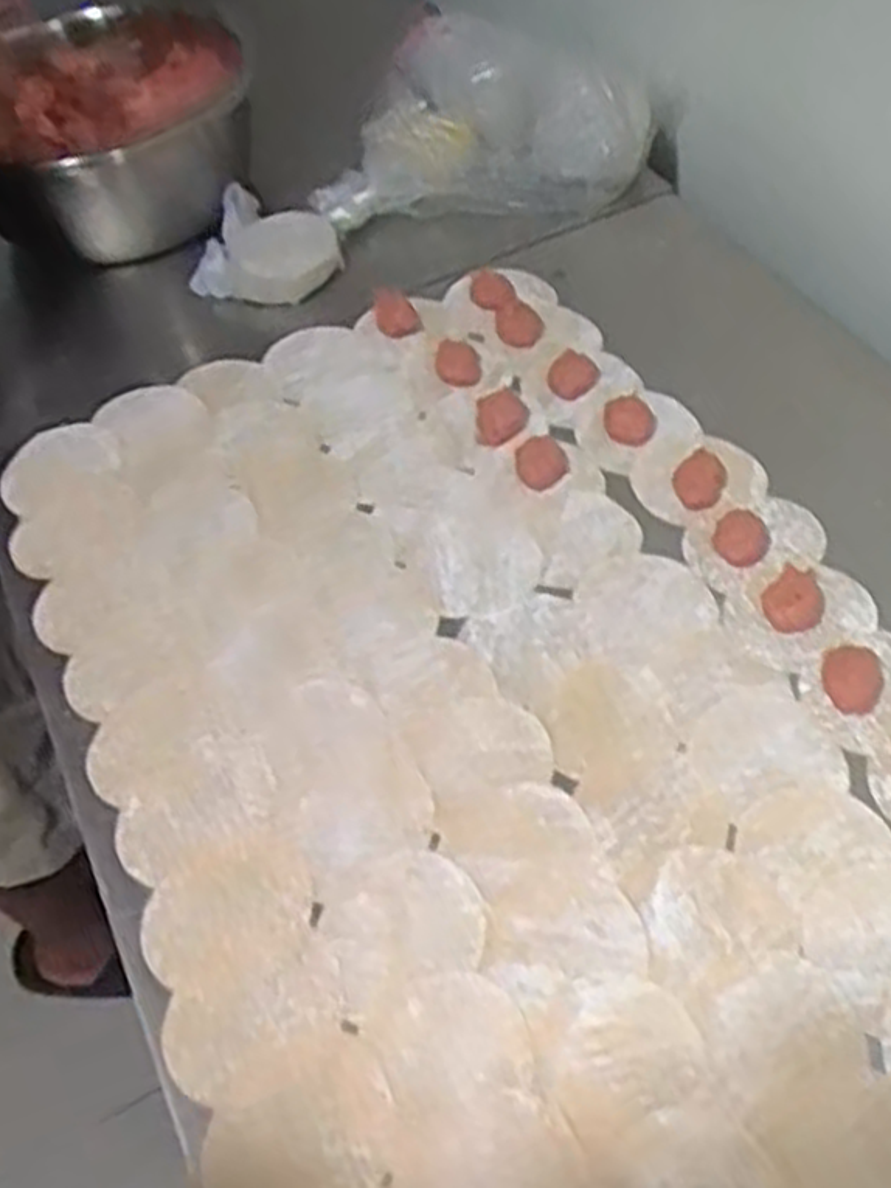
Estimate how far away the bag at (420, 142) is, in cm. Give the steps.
Edge pixels: (193, 272), (656, 132)
Actual size ~ 40.6 cm
Size in pixels = sqrt((656 - 193)**2 + (272 - 132)**2) = 484 px
Focal length ~ 1150 px
Depth = focal length * actual size / size in pixels = 1150 * 40.6 / 484 = 96.5 cm
